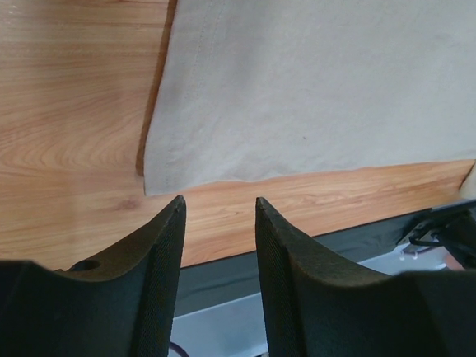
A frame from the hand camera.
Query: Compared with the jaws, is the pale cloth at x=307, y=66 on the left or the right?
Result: right
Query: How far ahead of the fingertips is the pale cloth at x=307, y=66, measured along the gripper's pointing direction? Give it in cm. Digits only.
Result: 8.8
